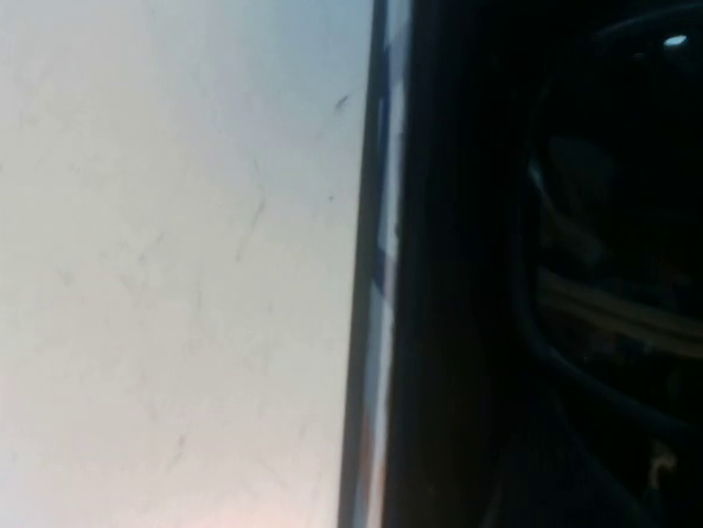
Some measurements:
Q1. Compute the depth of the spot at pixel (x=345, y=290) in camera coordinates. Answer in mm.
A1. roughly 135 millimetres

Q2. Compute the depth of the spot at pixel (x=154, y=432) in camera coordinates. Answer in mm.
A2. roughly 136 millimetres

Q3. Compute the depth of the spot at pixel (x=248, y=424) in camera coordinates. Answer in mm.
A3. roughly 137 millimetres

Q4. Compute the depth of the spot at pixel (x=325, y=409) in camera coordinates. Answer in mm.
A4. roughly 137 millimetres

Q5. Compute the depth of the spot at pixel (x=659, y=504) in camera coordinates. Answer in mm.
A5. roughly 125 millimetres

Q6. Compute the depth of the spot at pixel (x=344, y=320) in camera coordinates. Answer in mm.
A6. roughly 136 millimetres

